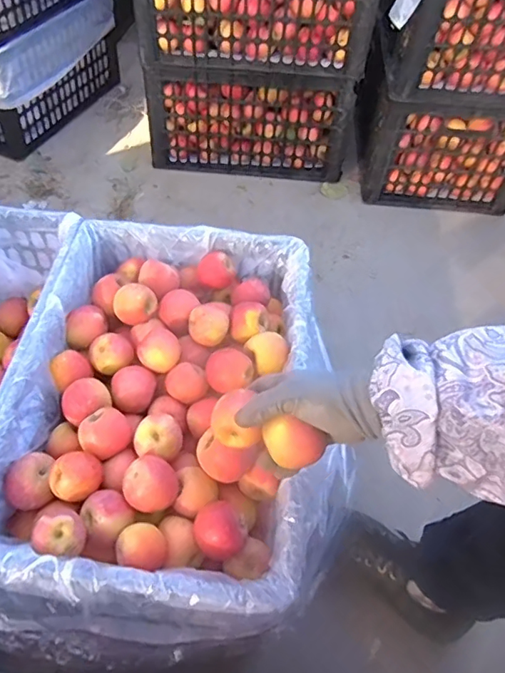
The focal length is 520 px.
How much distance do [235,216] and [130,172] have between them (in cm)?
31.6

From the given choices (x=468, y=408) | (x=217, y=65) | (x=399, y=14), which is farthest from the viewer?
(x=217, y=65)

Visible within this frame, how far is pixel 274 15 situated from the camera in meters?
0.99

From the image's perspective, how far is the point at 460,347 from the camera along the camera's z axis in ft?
1.32

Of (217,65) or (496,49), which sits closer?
(496,49)

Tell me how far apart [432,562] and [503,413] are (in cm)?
31.6

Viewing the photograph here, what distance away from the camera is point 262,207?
4.046 ft

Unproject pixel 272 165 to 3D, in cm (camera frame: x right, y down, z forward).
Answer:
(5.1, -43.8, 129.3)

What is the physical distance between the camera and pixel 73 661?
0.55 meters

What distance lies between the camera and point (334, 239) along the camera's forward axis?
3.913 ft

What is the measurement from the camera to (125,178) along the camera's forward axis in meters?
1.27

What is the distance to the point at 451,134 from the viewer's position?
3.657 ft

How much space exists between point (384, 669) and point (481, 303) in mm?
739

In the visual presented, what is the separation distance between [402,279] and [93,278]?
0.71m

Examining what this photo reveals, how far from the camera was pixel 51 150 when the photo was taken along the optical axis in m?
1.34

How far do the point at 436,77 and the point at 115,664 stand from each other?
1.11 m

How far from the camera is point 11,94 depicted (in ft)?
3.84

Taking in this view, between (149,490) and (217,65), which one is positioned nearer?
(149,490)

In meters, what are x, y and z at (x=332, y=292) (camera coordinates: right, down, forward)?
(0.168, -0.096, 1.112)

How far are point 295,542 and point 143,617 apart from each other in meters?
0.20

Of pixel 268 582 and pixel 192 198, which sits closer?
pixel 268 582

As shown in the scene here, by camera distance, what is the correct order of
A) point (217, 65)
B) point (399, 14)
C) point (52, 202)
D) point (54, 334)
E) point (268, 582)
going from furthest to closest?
point (52, 202) → point (217, 65) → point (399, 14) → point (54, 334) → point (268, 582)

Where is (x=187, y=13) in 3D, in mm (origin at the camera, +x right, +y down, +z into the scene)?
(-132, -660, 1005)
